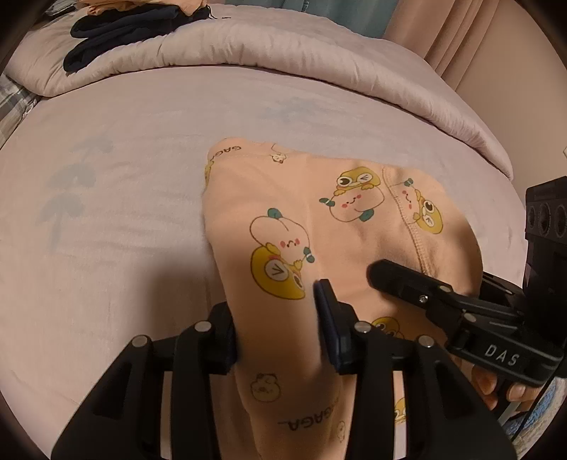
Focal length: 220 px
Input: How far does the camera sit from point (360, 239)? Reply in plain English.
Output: Looks like 130 mm.
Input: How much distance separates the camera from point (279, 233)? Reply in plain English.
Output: That's 105 mm.
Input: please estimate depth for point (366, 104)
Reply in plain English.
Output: 323 mm.
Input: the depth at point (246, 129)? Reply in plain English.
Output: Depth: 212 mm.
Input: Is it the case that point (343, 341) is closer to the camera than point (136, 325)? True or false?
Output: True.
